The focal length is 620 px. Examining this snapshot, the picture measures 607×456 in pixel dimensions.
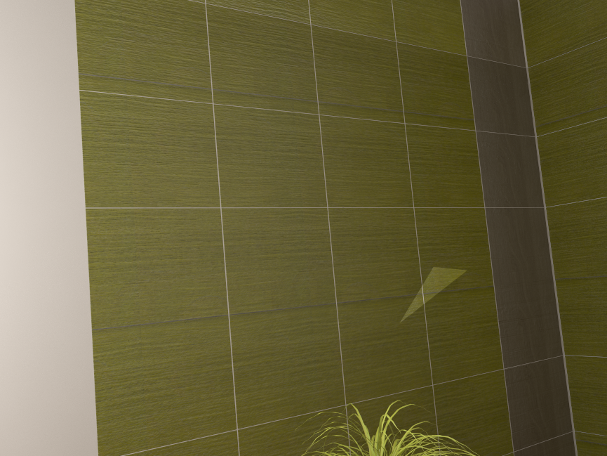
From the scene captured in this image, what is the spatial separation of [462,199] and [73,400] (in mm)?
2093

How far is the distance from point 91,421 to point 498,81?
274 centimetres

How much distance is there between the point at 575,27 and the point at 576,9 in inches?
3.8

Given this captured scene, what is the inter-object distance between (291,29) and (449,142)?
104cm

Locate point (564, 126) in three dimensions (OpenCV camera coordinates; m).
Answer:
(1.46, -0.57, 3.51)

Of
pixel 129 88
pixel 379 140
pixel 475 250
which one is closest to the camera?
pixel 129 88

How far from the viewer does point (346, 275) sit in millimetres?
2720

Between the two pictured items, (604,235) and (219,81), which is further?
(604,235)

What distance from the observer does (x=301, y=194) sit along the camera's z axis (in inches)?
104

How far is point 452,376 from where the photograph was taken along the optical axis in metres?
3.01

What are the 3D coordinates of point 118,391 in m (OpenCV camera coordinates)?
(-0.63, 0.55, 2.10)

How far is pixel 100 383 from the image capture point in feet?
6.77

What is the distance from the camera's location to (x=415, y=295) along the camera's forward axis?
9.65ft

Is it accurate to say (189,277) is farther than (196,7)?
No

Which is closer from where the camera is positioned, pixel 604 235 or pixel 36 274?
pixel 36 274

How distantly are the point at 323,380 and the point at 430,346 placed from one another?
2.10 ft

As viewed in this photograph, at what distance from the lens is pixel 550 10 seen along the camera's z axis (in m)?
3.56

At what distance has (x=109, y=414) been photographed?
6.79ft

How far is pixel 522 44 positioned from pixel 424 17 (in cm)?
81

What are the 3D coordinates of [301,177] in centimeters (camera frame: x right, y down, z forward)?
(-1, -22, 265)

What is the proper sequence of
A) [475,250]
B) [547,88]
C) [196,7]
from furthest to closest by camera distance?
[547,88]
[475,250]
[196,7]

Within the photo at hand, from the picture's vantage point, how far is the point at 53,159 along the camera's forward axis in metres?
2.07

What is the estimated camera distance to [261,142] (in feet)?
8.37
